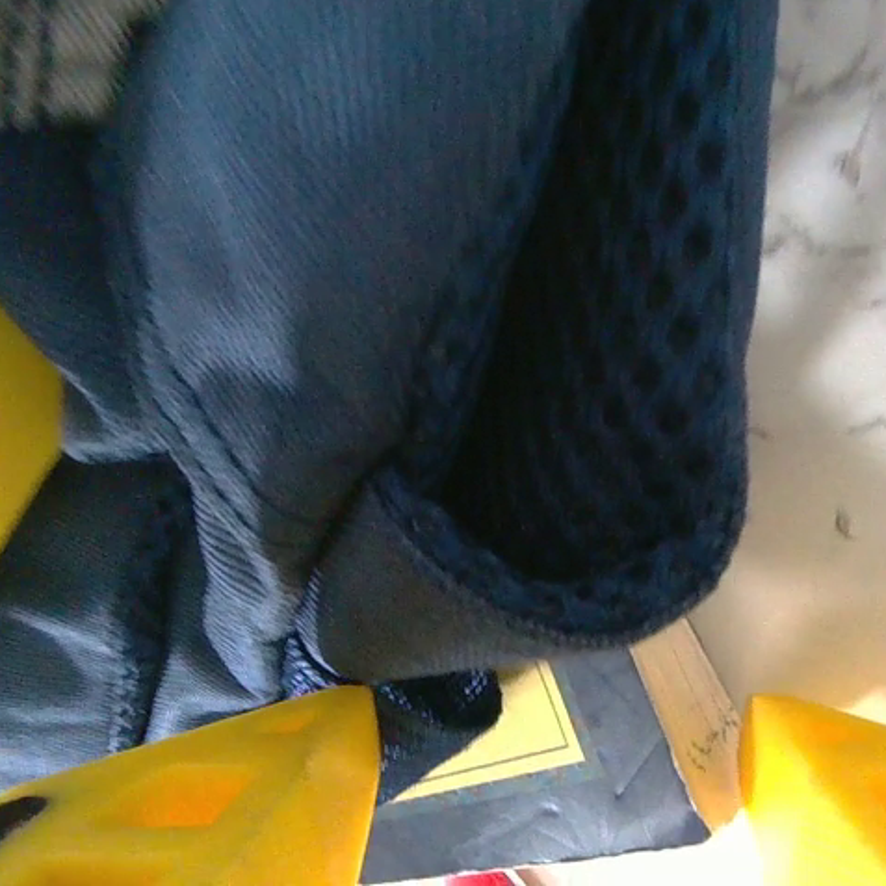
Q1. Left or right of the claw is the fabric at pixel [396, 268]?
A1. The answer is left.

